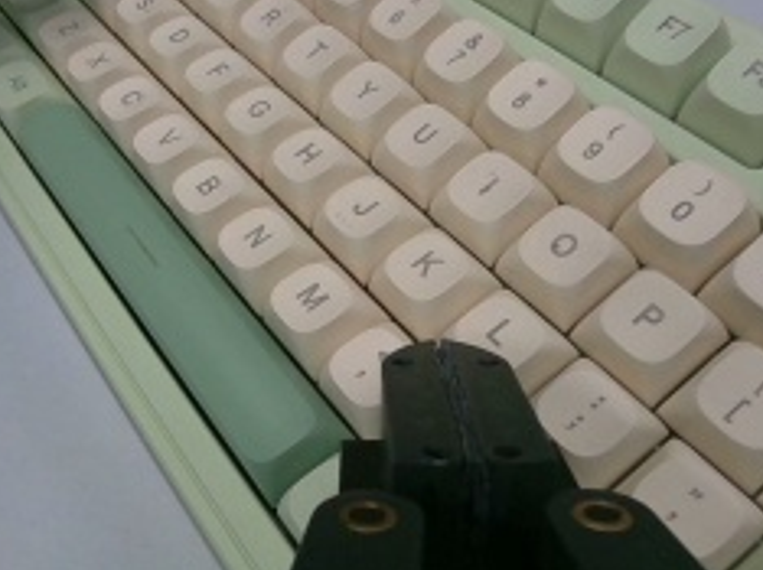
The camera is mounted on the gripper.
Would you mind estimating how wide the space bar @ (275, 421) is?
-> 1.7 centimetres
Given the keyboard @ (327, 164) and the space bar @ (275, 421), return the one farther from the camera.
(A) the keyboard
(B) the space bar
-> A
